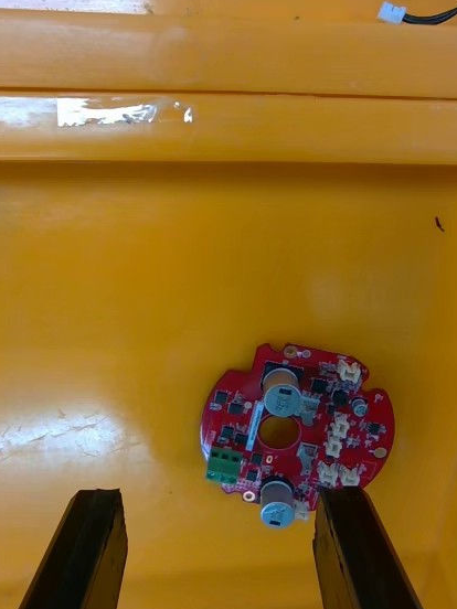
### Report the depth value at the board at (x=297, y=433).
21.0 centimetres.

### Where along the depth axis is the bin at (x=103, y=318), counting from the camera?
18.6 centimetres.

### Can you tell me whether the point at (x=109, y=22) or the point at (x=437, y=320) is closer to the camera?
The point at (x=109, y=22).

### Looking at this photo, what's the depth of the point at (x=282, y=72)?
9.8 centimetres.

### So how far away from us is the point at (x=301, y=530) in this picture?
24.6 centimetres.

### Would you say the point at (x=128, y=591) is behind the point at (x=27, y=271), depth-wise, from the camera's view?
Yes.

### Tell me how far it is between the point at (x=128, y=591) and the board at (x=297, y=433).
14.4 centimetres.

